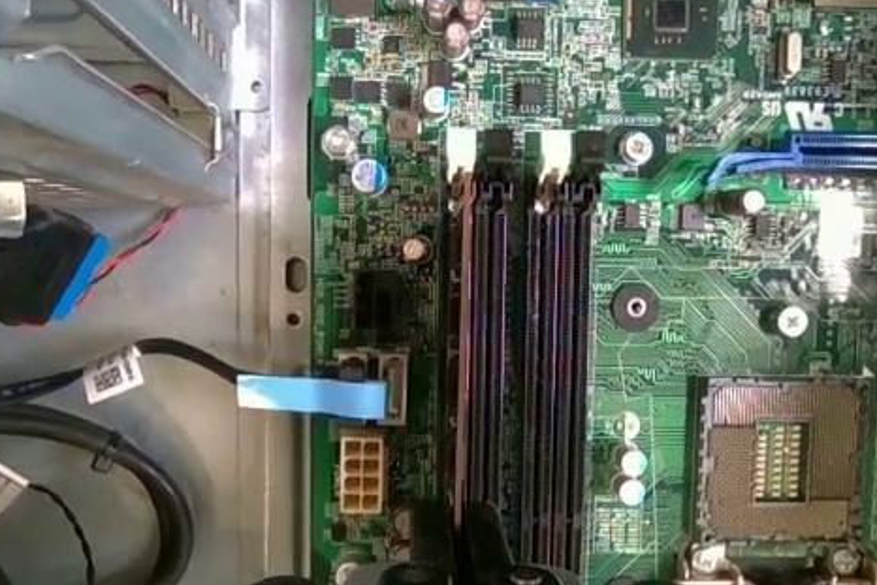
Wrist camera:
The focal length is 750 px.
If the photo were rotated 180 degrees, which side would the green motherboard located at (761,309) end up on, right or left?
[A] left
[B] right
A

Which way should the camera turn, left or right, for the processor chip located at (781,444) to still be visible after whatever is at the centre of the current view has left the frame?
[A] left
[B] right
B

